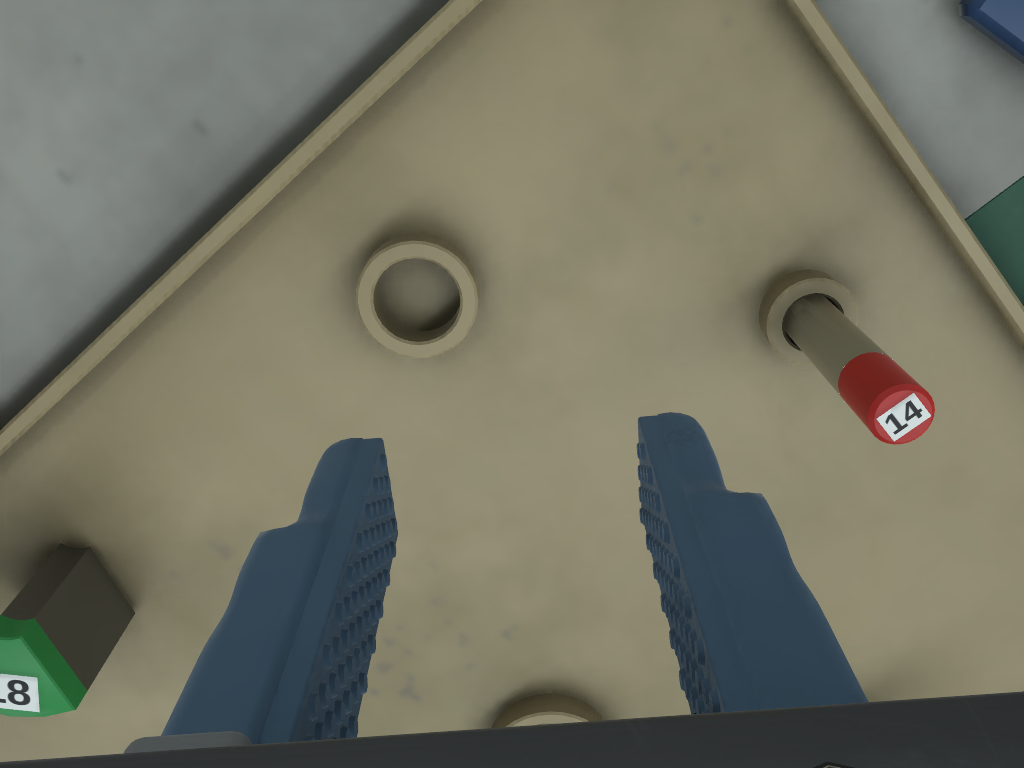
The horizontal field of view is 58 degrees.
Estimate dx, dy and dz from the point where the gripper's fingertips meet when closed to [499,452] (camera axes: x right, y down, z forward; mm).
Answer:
(-4, 4, 114)

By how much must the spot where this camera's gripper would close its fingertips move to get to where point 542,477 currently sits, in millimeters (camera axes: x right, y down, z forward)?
(9, 12, 118)

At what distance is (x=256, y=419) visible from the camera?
0.273 meters

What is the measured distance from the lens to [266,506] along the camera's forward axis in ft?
0.932

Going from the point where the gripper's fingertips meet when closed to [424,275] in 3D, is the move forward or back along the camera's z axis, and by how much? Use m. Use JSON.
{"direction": "forward", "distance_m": 0.094}

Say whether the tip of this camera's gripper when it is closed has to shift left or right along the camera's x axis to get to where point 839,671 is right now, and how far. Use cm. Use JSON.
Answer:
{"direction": "right", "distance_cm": 3.3}

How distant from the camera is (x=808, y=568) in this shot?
0.293 meters

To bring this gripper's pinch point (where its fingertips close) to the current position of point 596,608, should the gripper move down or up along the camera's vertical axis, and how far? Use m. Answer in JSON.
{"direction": "down", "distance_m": 0.056}

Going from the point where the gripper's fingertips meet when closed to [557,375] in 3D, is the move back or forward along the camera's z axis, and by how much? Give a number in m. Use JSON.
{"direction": "forward", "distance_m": 0.105}

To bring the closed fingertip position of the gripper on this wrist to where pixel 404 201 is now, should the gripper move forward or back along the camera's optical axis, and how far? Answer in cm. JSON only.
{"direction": "forward", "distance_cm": 8.6}

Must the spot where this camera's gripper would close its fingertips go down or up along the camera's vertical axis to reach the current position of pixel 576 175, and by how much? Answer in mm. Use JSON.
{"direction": "up", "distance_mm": 72}

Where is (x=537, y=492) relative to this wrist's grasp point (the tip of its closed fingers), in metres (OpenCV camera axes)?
(0.007, 0.017, 0.120)

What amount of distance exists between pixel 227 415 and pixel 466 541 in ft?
0.269

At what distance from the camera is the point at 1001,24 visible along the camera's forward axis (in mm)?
227

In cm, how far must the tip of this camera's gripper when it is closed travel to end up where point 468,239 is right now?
10.6

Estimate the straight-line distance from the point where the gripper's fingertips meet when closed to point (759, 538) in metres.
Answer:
0.054

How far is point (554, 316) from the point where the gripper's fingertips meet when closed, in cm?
10.5

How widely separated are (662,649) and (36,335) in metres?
0.217

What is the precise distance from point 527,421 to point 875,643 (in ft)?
0.461

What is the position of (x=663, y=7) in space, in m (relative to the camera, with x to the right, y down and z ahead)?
(0.038, -0.094, 0.231)
